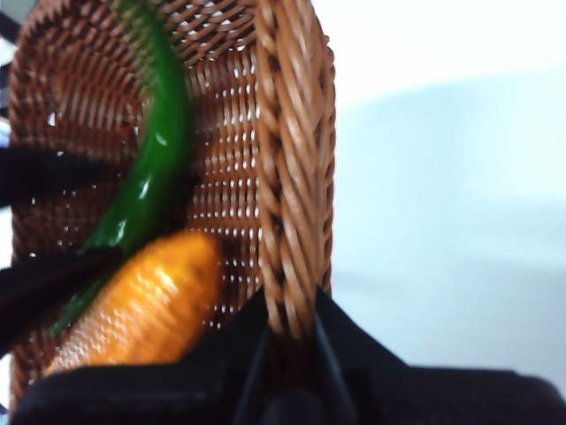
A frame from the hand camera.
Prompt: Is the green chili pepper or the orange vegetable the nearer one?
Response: orange vegetable

